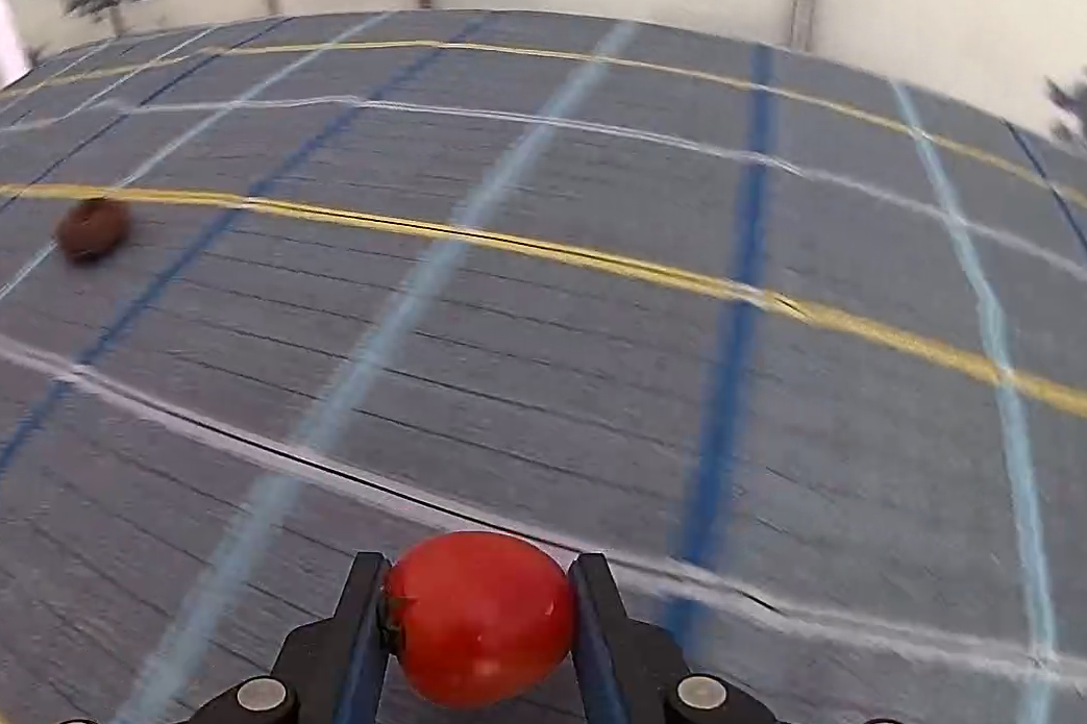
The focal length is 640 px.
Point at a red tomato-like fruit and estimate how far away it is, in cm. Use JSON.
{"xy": [479, 604], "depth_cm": 10.3}
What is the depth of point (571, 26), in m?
0.41
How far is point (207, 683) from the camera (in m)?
0.13
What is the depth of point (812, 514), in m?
0.15
